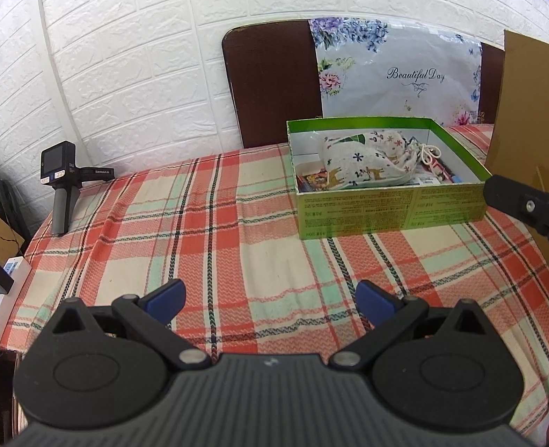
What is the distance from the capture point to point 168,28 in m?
0.341

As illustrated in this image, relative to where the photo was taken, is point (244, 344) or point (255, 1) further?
point (255, 1)

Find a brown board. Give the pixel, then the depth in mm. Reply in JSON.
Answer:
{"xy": [272, 82], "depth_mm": 426}

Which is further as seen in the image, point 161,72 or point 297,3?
point 161,72

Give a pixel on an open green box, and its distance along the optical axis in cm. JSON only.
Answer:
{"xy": [387, 208], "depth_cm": 26.2}

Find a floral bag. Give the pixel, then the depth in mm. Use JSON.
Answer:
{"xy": [398, 76], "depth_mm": 428}

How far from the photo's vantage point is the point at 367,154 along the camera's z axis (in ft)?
0.902

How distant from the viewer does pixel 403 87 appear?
445 mm

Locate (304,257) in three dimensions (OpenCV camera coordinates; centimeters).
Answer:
(3.2, 3.6, 27.7)

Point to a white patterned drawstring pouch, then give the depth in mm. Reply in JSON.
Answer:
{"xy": [364, 163], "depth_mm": 273}

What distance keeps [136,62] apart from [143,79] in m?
0.040

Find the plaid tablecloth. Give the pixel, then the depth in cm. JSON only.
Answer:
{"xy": [224, 247], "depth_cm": 30.5}

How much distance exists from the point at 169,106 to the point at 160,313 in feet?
1.500

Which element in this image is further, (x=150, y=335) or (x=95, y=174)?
(x=95, y=174)

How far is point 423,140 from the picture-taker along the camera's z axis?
40.2 cm

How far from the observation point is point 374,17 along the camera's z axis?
0.362m

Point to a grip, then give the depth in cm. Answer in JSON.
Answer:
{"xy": [61, 184], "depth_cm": 36.5}

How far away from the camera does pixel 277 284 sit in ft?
0.841

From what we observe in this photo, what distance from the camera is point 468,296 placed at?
0.204m

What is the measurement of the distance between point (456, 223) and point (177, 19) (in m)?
0.547

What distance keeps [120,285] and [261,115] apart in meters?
0.381

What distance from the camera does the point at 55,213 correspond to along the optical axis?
354 mm

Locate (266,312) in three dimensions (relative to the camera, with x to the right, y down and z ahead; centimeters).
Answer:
(-0.7, 8.3, 23.4)
